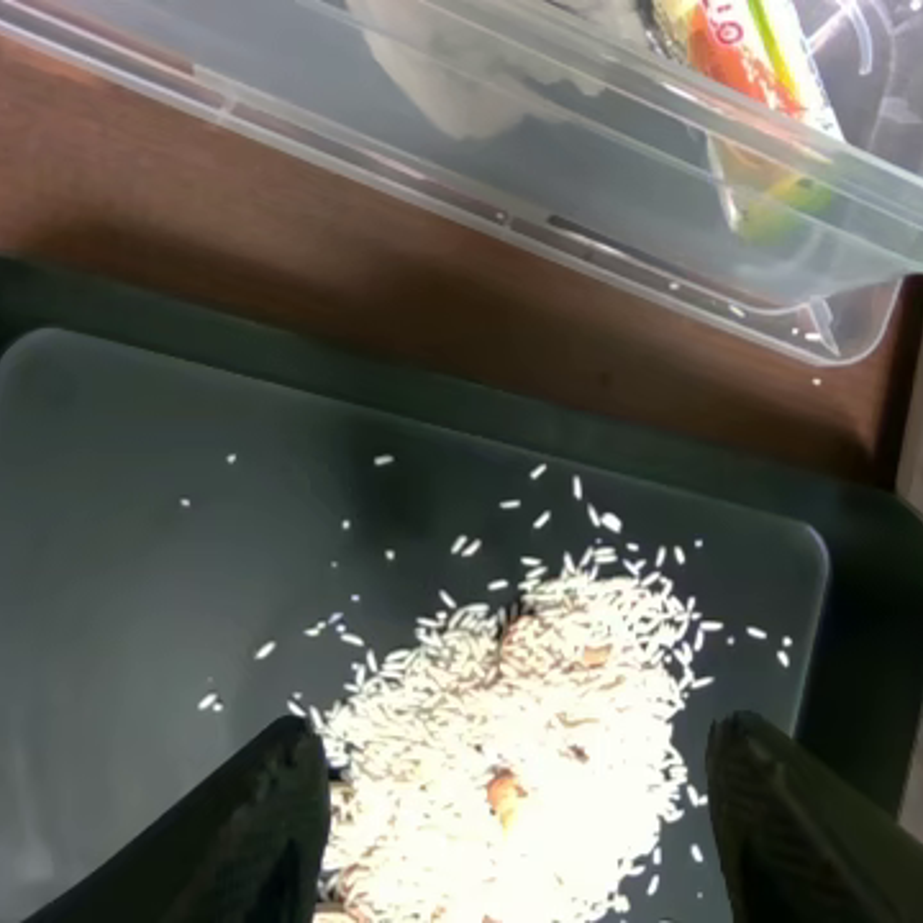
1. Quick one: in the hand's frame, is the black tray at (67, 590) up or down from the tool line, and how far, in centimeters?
down: 5.4cm
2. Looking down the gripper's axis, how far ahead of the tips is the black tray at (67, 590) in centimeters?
about 11.0cm
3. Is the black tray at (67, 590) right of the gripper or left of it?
left
